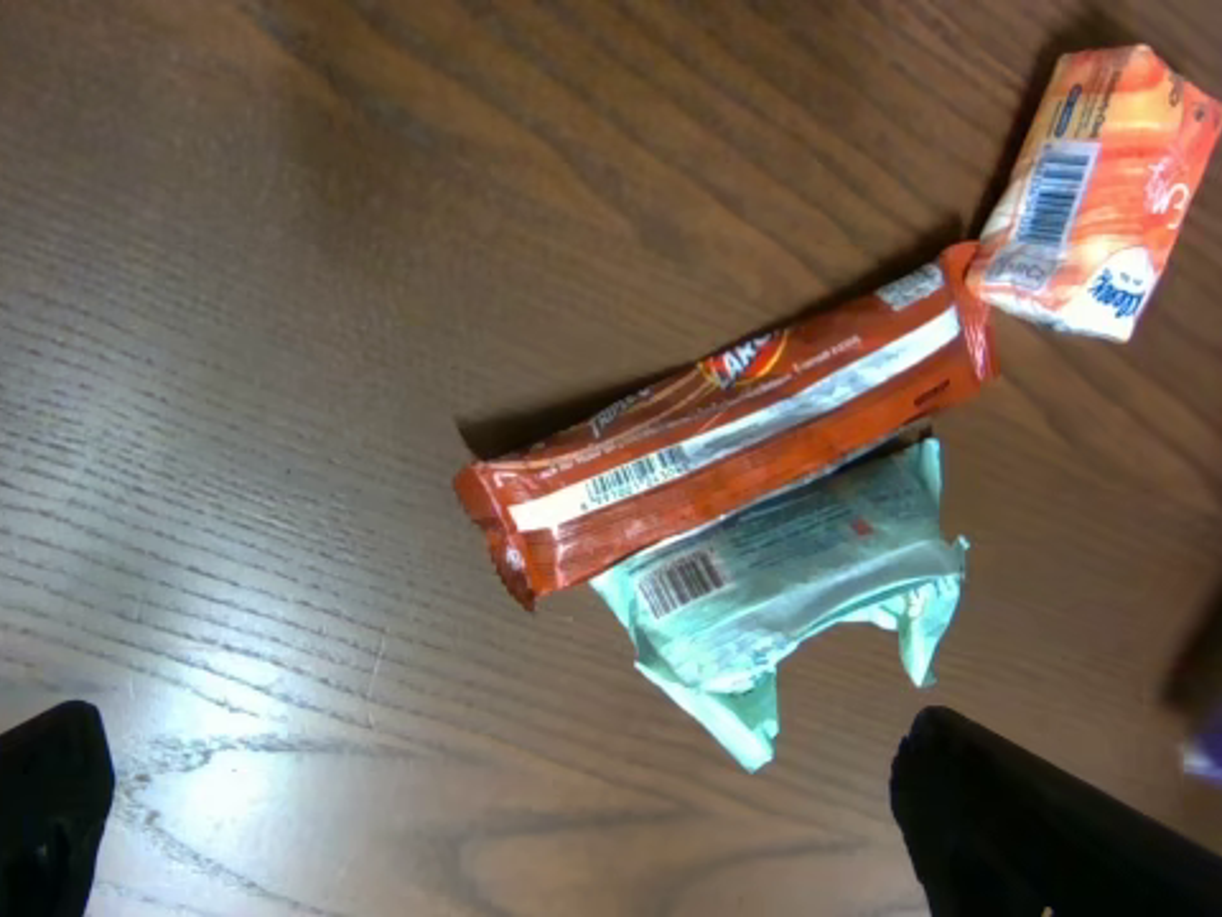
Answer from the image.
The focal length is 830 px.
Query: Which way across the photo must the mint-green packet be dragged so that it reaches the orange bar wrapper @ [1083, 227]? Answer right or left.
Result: right
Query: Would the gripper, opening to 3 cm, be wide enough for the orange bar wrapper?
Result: no
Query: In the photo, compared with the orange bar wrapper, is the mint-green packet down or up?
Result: down
